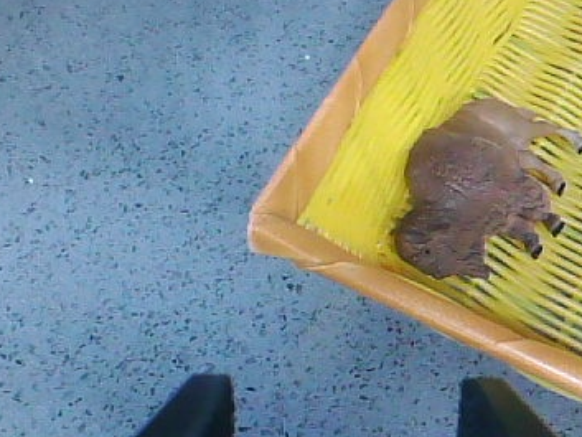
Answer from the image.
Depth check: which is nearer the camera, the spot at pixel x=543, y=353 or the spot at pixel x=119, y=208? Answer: spot at pixel x=543, y=353
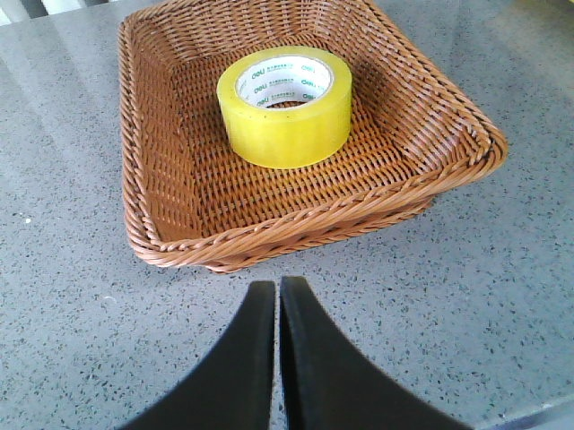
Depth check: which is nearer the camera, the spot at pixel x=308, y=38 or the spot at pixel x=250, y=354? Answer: spot at pixel x=250, y=354
